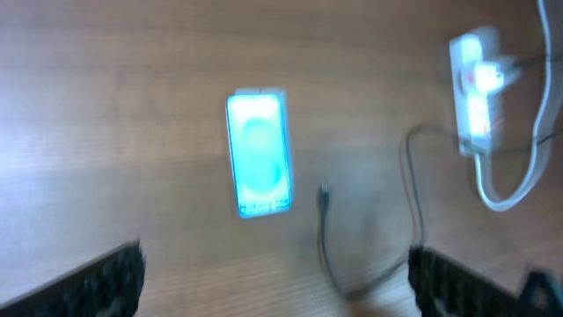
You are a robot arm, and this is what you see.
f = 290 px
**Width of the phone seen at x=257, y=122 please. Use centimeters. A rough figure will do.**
8 centimeters

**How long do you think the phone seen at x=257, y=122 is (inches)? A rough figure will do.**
6 inches

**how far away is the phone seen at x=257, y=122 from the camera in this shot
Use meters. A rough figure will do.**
0.36 meters

